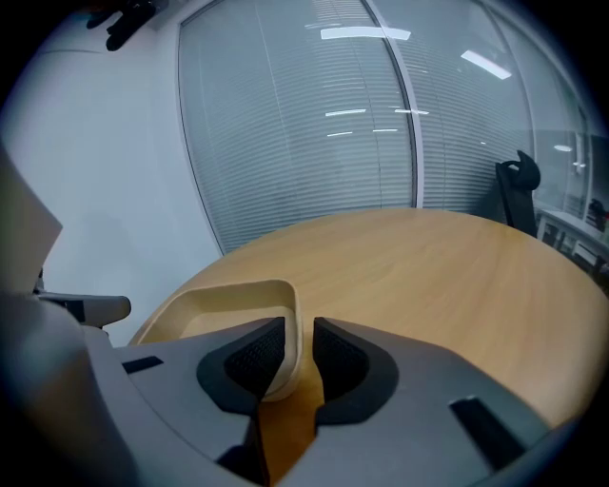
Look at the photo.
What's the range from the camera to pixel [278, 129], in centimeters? 47.4
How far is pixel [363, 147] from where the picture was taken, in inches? 18.4
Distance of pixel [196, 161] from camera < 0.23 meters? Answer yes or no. No
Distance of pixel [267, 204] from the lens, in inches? 24.4
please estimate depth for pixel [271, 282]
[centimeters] 13.5
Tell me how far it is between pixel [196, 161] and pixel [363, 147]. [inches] 30.3
